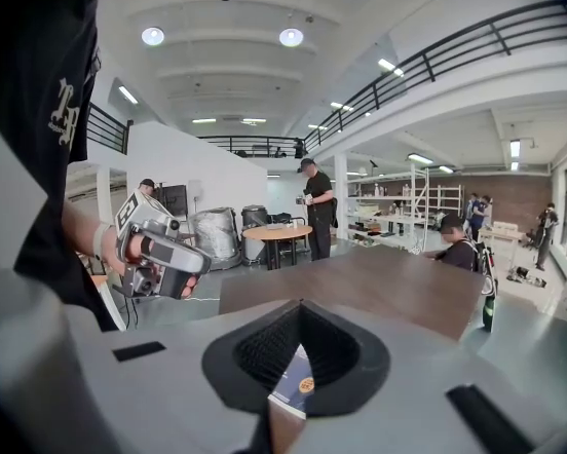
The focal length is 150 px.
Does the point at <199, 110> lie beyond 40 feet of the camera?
No
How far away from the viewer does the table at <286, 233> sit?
About 6.5 feet
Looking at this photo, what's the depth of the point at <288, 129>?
About 24.5 feet
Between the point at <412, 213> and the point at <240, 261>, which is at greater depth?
The point at <240, 261>
